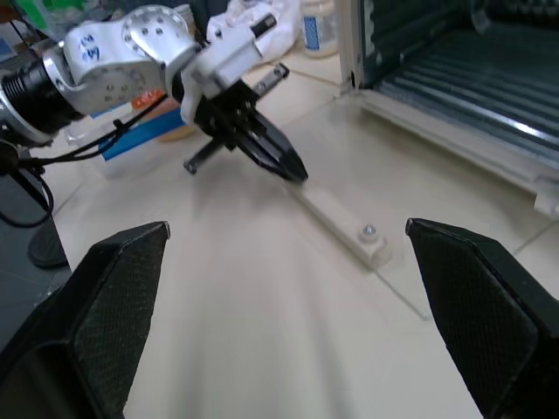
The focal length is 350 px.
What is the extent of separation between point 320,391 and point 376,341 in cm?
4.5

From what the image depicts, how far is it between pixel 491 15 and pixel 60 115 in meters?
0.472

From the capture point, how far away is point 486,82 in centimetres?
32.5

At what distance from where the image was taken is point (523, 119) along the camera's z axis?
0.907 feet

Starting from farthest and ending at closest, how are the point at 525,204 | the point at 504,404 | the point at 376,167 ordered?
1. the point at 376,167
2. the point at 525,204
3. the point at 504,404

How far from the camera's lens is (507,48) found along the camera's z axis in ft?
1.166

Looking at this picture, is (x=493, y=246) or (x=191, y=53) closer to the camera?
(x=493, y=246)

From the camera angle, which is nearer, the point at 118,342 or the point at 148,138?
the point at 118,342

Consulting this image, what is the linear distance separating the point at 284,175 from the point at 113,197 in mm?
210

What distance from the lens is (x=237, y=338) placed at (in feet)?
0.776

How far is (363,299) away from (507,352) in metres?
0.177

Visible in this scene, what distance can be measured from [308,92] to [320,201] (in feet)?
0.742

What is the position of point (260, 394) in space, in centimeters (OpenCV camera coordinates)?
(-0.7, 11.2, 20.7)

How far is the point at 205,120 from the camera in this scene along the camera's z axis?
0.304 metres

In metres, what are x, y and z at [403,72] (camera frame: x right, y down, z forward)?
(0.142, -0.148, 0.375)

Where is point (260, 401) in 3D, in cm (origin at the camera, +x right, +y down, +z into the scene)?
(-0.7, 11.5, 20.4)

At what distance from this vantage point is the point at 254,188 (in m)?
0.345

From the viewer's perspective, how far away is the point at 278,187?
338mm

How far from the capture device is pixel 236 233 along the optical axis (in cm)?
30.7

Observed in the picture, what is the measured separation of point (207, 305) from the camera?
261 mm

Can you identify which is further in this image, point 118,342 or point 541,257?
point 541,257

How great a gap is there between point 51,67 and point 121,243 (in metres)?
0.288

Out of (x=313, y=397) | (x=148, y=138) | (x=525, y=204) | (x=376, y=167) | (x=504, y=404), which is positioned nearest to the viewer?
(x=504, y=404)
